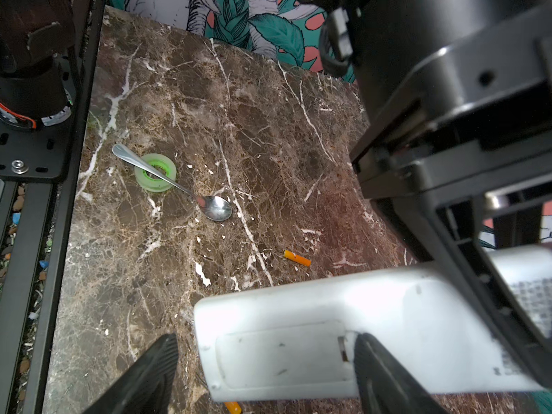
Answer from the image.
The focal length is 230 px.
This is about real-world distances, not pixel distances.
1. Q: distance between the spot at pixel <98, 357> and the spot at pixel <327, 212>?
36.0 centimetres
2. Q: distance between the spot at pixel <102, 380> and the spot at pixel <50, 244>?
14.2 centimetres
3. Q: distance between the spot at pixel <139, 318> and the spot at pixel <93, 295>?
5.0 centimetres
4. Report the depth value at the spot at pixel <50, 244>.
23.1 centimetres
5. Would you say the spot at pixel <327, 212> is behind the spot at pixel <39, 376>, depth-wise, from the camera's view?
yes
6. depth from camera for the spot at pixel <93, 295>
22.5 centimetres
7. Depth estimate for the spot at pixel <98, 357>, please.
20.6 centimetres
